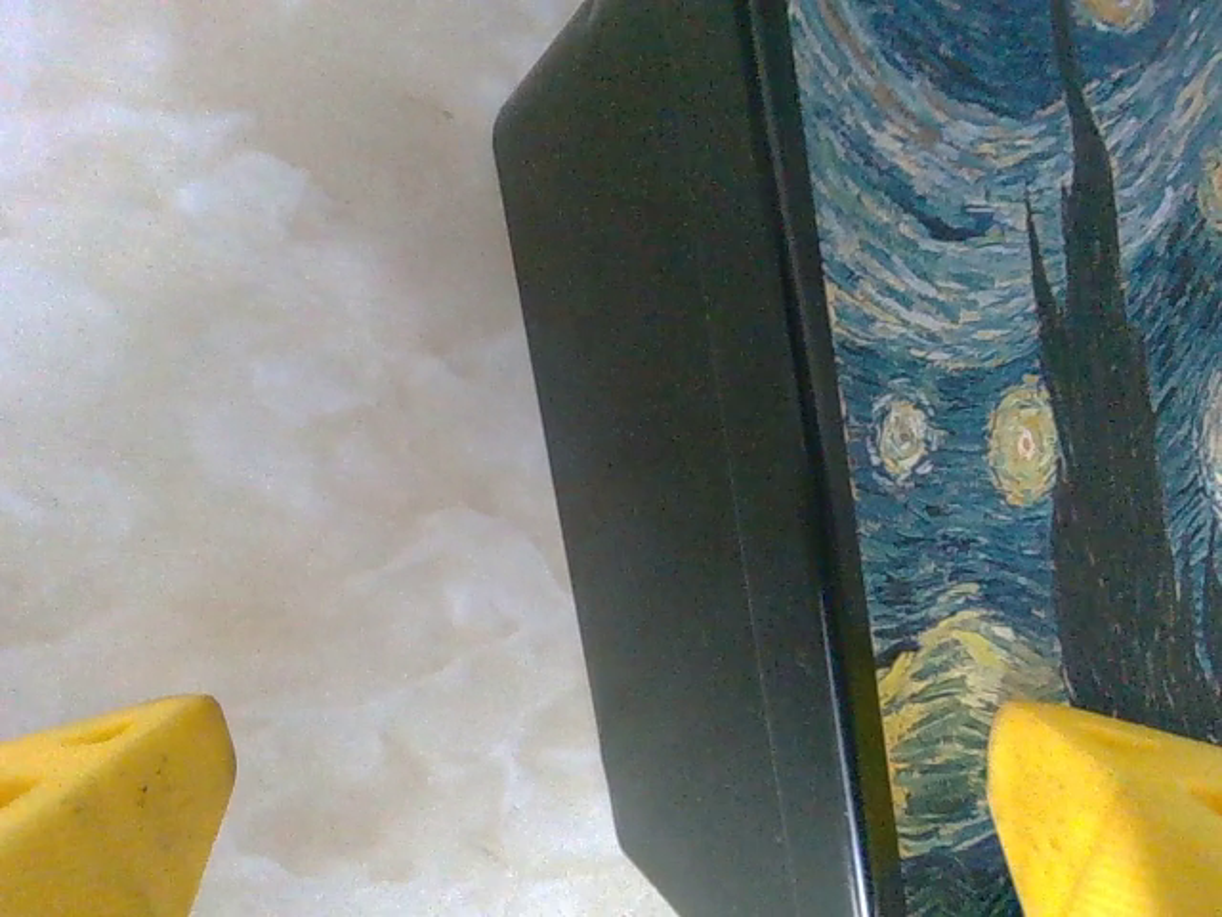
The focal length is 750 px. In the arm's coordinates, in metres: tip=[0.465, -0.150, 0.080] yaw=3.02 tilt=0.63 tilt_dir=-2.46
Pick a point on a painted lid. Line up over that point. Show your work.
Painted lid: pixel (993, 383)
Going straight down, the gripper lands at: (459, 628)
Offset right in the picture ≈ 0.041 m
Offset up in the picture ≈ 0.044 m
Picture right, in the arm's axes = (cos(yaw), sin(yaw)) = (cos(3.02), sin(3.02)) = (-0.993, 0.121)
Picture up, in the arm's axes = (-sin(yaw), cos(yaw)) = (-0.121, -0.993)
Move = offset right × picture right + offset up × picture up = 0.041 × (-0.993, 0.121) + 0.044 × (-0.121, -0.993) = (-0.046, -0.039) m
New position = tip + move = (0.465, -0.150) + (-0.046, -0.039) = (0.419, -0.189) m
Length of the move = √((-0.046)² + (-0.039)²) = 0.060 m
Lined up before moving (within 0.02 m)? 0.060 ≥ 0.02, so no
